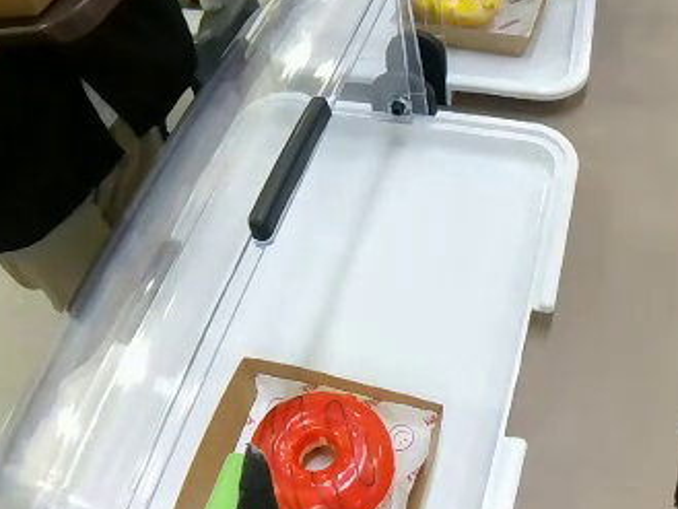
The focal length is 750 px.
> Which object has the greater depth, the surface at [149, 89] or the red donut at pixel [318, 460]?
surface at [149, 89]
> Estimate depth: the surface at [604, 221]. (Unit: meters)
0.567
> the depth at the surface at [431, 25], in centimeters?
70.3
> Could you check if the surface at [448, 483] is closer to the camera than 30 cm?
no
